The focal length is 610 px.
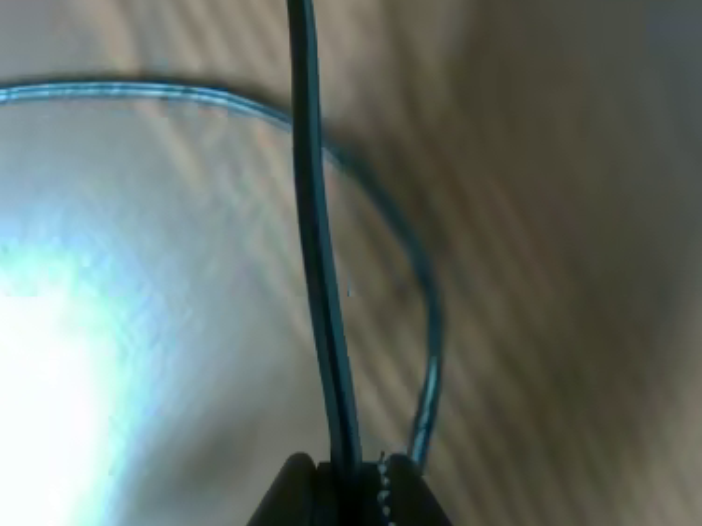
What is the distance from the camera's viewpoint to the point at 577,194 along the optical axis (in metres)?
0.196

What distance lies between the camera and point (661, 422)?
0.217 meters

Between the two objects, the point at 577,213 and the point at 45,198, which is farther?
the point at 577,213

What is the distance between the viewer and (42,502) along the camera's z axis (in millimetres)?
178

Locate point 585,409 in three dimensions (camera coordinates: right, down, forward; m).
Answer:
(0.082, 0.051, 0.210)

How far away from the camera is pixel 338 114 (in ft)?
0.582

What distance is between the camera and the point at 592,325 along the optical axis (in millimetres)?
205

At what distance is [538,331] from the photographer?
0.201 metres

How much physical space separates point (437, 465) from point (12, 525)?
13.3 cm

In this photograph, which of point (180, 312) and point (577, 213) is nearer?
point (180, 312)

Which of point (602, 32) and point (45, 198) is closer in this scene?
point (45, 198)

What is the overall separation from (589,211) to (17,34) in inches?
6.87

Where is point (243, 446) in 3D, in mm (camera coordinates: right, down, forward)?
(-33, 57, 188)

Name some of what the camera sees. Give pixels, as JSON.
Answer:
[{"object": "thin black cable", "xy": [318, 258]}]

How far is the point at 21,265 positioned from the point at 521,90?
0.155 m

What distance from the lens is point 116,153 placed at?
6.58 inches

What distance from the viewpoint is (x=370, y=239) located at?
185 mm
